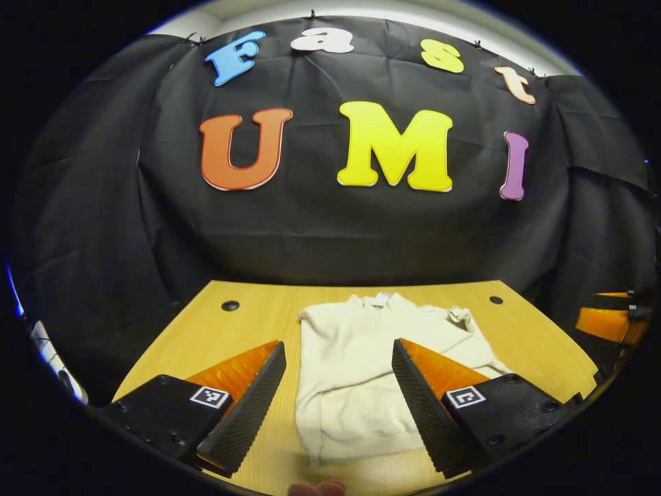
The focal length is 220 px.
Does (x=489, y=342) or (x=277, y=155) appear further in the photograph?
(x=277, y=155)

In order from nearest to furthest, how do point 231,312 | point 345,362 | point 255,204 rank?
point 345,362 → point 231,312 → point 255,204

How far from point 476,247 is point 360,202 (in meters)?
0.47

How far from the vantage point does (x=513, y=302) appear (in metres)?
0.52

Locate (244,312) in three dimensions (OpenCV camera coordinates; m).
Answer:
(-0.226, 0.187, 0.517)

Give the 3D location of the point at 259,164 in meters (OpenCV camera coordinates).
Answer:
(-0.214, -0.281, 0.594)

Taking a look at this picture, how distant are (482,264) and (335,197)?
2.020ft

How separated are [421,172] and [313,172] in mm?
324

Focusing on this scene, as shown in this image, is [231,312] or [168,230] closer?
[231,312]

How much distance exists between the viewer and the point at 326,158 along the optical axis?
1.920 ft

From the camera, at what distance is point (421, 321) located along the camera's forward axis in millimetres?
483

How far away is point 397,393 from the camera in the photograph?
0.28m

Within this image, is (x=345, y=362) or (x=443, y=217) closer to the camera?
(x=345, y=362)

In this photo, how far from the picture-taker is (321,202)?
630mm

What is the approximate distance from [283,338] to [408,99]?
0.83 meters

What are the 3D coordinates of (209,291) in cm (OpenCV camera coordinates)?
(-38.7, 15.5, 61.4)

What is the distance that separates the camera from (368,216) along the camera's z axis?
640mm

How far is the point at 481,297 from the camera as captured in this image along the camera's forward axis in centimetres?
58.1

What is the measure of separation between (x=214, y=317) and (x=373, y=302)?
43.8cm

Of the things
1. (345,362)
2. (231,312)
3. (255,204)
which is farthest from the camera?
(255,204)

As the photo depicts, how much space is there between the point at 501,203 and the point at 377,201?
18.91 inches

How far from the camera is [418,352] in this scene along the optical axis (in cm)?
11.3

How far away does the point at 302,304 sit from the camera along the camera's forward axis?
1.906 feet
